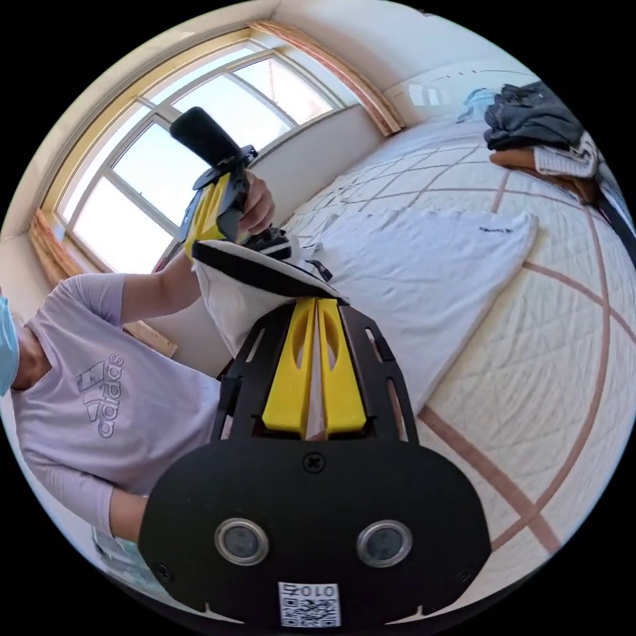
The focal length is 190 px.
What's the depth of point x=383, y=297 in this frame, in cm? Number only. 24.6
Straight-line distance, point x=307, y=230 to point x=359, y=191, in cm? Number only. 26.0
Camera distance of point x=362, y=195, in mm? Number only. 562
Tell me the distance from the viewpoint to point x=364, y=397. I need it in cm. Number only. 6.8
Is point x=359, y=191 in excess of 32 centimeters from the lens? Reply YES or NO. YES
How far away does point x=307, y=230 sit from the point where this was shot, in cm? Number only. 69.4
